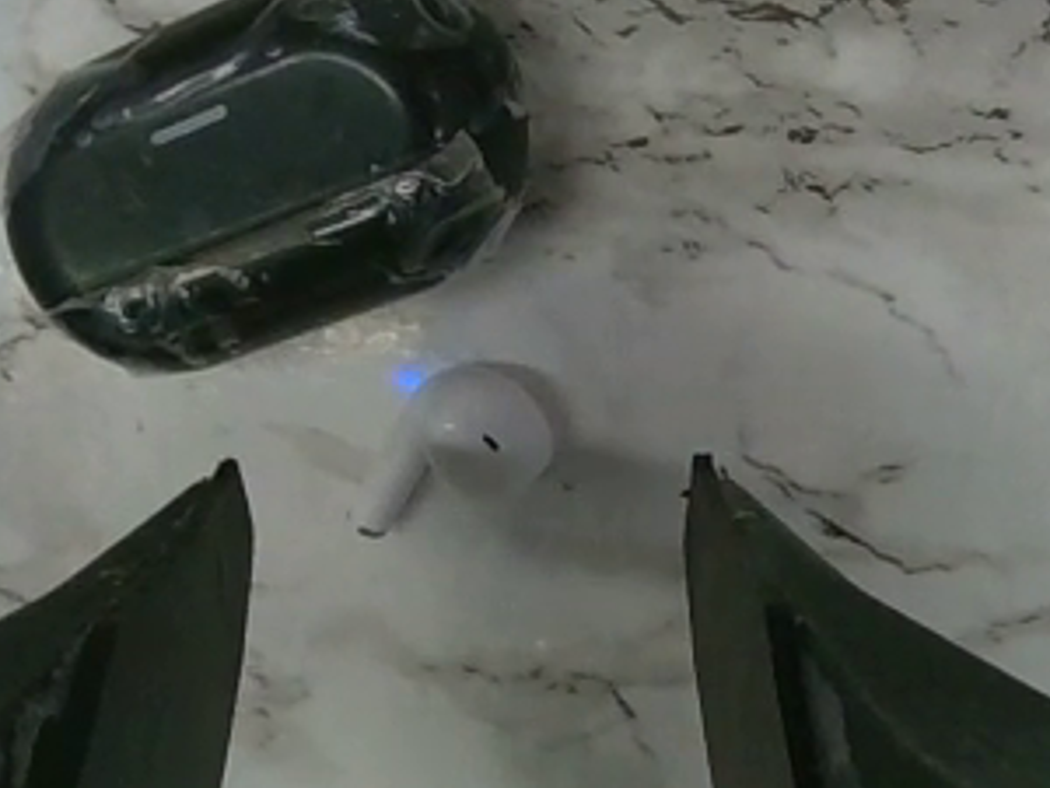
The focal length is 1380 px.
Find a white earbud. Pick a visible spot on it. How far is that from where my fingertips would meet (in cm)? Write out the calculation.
Where the fingertips would meet: pixel (463, 519), depth ≈ 14.9 cm
White earbud: pixel (477, 425), depth ≈ 17.9 cm
Forward = object depth − fingertip depth = 17.9 − 14.9 = 3.0 cm
Right of the fingertips ≈ 0.1 cm
Down from the fingertips ≈ -0.8 cm
Distance = √(forward² + right² + down²) = √(3.0² + 0.1² + (-0.8)²) = 3.1 cm
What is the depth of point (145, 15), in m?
0.178
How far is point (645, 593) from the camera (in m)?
0.182
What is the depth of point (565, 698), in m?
0.188
